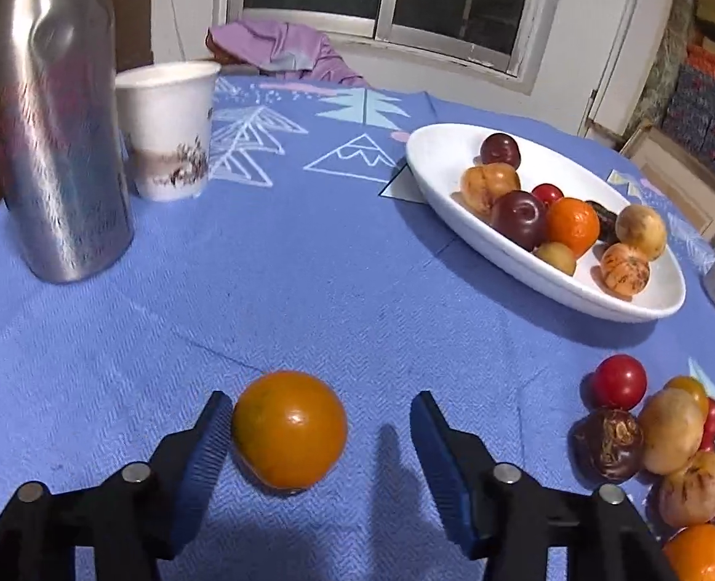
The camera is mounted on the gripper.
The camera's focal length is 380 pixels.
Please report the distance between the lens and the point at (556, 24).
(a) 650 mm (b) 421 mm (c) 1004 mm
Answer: c
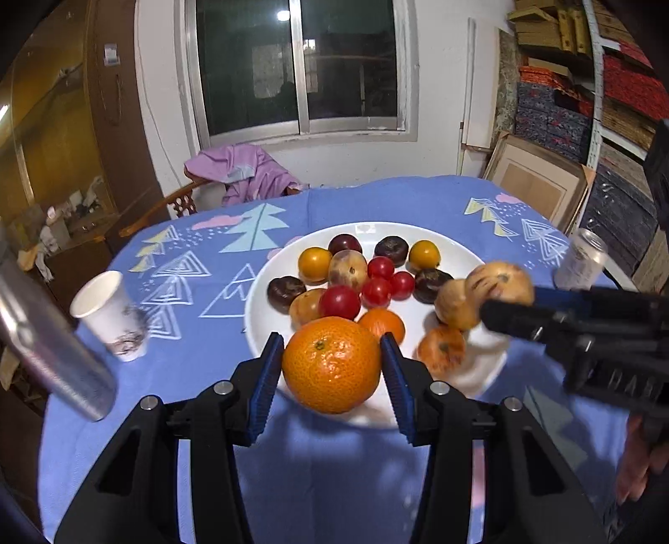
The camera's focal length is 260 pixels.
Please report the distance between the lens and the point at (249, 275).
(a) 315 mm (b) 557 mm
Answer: a
